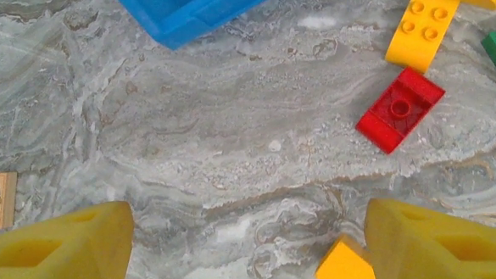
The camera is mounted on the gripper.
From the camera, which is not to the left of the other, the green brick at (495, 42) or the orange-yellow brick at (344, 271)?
the green brick
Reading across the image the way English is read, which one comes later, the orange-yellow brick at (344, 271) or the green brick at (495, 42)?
the green brick
